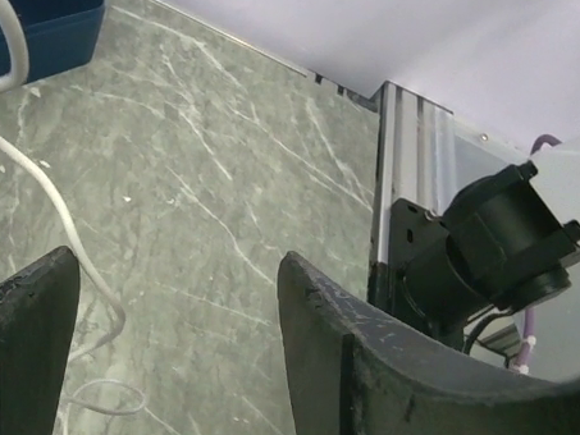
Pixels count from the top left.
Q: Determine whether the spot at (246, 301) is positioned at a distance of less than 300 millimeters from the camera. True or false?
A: false
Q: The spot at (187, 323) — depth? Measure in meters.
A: 0.380 meters
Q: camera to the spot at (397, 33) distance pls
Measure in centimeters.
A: 63.7 centimeters
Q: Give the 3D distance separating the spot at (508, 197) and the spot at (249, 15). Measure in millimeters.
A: 379 millimeters
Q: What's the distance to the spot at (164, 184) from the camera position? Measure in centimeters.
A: 43.8 centimeters
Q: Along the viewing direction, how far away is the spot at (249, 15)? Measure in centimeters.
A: 63.3 centimeters
